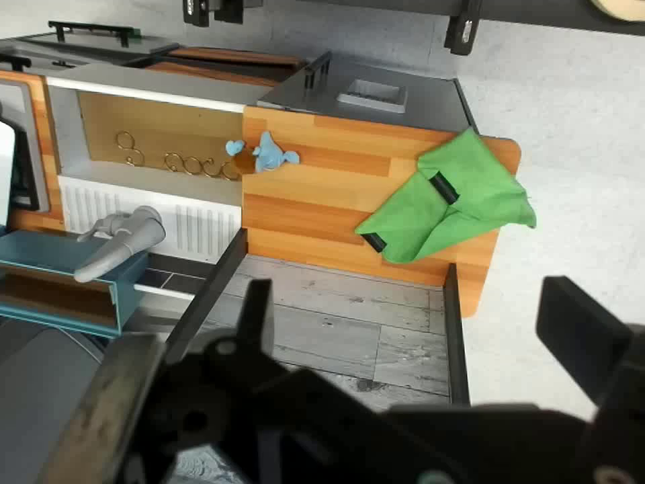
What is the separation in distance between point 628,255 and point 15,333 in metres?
1.46

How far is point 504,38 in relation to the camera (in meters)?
1.12

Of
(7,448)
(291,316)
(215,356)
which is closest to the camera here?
(215,356)

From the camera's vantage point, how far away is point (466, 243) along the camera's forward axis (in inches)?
28.67

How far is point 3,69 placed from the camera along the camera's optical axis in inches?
31.06

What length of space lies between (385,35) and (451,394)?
898 mm

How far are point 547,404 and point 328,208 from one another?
1.20 m

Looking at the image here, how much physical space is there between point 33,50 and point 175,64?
0.26m

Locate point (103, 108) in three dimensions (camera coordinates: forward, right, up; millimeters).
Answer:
(873, -385, 235)

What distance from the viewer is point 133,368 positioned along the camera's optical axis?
10.3cm

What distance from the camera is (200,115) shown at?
842 millimetres

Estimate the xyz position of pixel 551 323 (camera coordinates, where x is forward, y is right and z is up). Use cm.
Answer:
(15.3, 7.2, -2.6)

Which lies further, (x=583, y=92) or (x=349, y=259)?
(x=583, y=92)

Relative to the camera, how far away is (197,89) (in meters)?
0.80

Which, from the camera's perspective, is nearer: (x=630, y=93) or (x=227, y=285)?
(x=227, y=285)

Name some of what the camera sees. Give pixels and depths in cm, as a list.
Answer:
- grey faucet (125, 238): 78.5 cm

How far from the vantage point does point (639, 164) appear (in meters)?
1.18

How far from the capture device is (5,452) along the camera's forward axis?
2.576 ft
